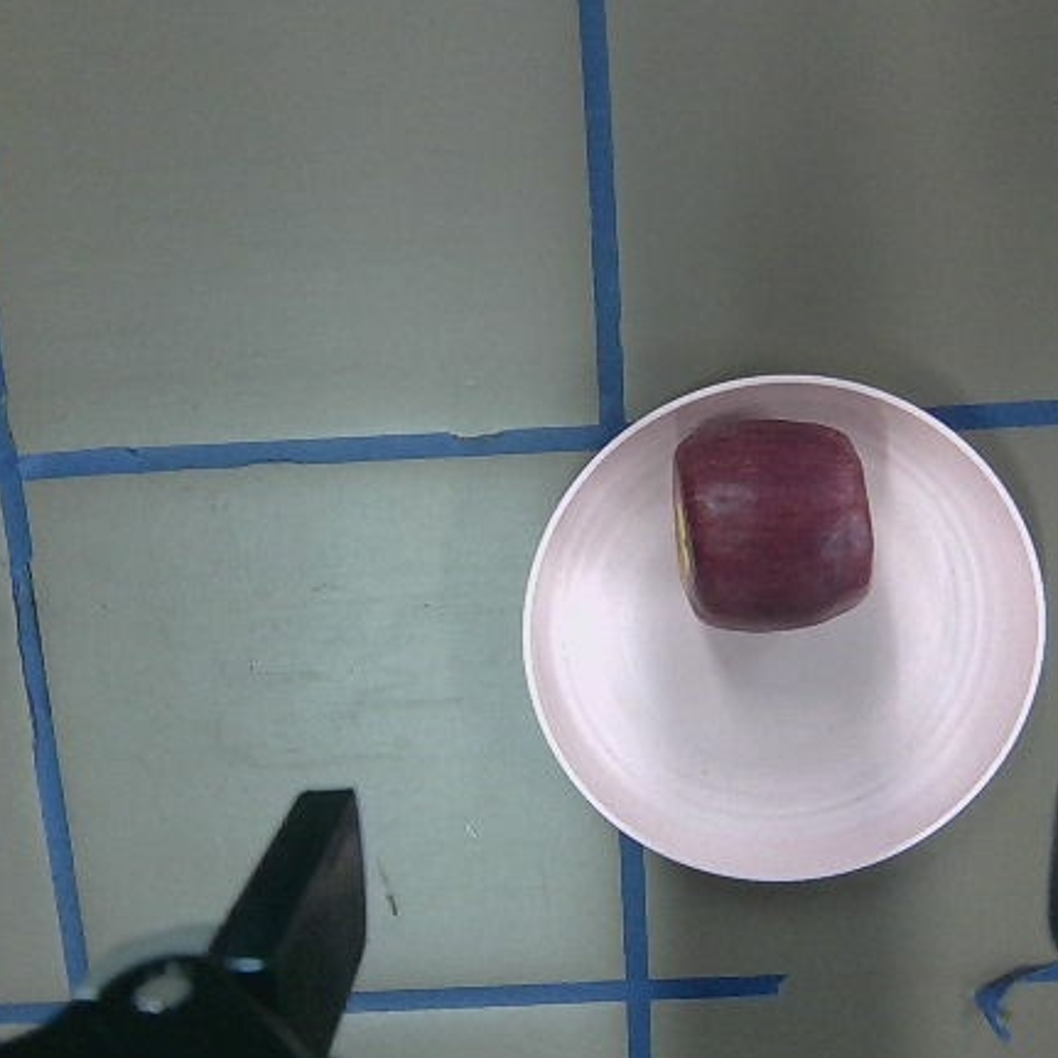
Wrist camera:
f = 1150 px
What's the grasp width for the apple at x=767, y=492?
6.5 cm
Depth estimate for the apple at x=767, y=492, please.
38.4 cm
